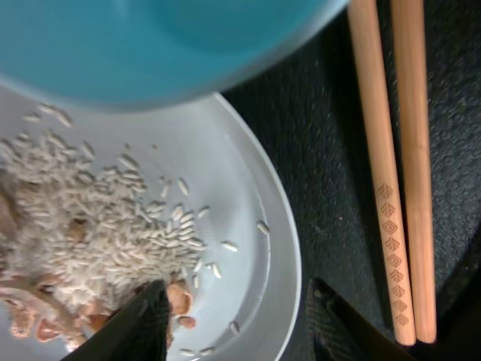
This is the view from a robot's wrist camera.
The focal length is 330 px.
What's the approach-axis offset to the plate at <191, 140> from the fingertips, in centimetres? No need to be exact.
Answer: 5
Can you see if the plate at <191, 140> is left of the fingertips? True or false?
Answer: True
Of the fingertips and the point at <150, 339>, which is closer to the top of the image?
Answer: The fingertips
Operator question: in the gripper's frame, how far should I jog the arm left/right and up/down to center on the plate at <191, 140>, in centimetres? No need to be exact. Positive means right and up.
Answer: (-2, 3)
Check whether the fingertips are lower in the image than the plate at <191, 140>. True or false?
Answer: True
